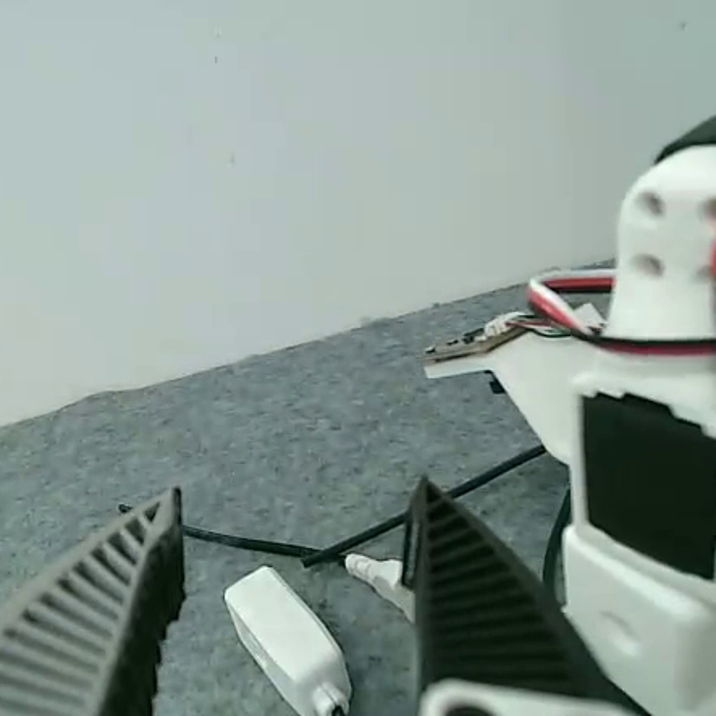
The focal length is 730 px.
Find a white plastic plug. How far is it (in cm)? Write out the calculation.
Pixel: (283, 634)
Opposite edges: (241, 579), (338, 707)
Apparent span = √((338 - 241)² + (707 - 579)²) = 161 px
Real span ≈ 5.5 cm
Depth = focal length × real span / apparent span = 730 × 5.5 / 161 = 24.9 cm
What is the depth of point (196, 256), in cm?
44.9
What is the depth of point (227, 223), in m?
0.442
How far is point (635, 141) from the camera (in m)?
0.446
